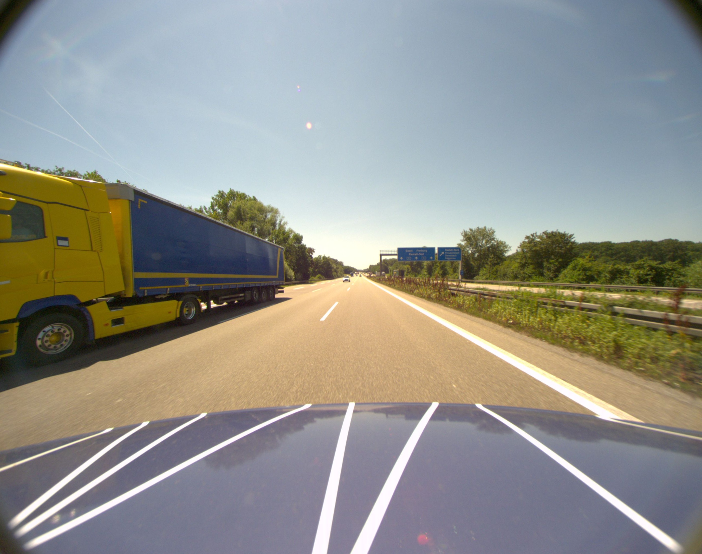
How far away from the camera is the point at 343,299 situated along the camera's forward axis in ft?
55.9

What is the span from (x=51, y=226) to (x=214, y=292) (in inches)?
210

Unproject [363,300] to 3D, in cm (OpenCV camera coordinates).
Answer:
(71, 134, 1587)

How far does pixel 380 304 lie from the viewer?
1371 centimetres

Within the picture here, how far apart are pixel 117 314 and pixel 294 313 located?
6.08 m

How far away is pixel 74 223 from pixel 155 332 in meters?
4.11

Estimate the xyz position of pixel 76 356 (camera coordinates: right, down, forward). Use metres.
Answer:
(-5.84, 1.63, 5.22)

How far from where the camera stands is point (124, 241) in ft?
21.5

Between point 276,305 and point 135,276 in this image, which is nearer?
point 135,276

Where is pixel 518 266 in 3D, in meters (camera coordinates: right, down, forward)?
(29.22, -2.31, 43.39)

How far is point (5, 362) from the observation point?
4222mm

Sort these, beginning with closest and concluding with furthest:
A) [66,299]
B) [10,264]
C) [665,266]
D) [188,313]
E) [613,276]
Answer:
[10,264], [66,299], [188,313], [665,266], [613,276]

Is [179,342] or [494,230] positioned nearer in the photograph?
[179,342]

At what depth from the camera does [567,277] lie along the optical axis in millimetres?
32395

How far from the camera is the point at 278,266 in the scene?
727 inches

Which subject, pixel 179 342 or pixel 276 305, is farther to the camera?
pixel 276 305

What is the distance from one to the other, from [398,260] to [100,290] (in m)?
60.3

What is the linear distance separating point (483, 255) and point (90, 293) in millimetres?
65408

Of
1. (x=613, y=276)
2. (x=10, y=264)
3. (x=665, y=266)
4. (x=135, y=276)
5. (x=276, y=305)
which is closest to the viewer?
(x=10, y=264)

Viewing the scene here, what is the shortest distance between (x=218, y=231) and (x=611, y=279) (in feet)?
124

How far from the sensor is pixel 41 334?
4.71 meters

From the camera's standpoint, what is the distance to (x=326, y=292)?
83.0 feet

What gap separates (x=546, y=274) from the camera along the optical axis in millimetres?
35834
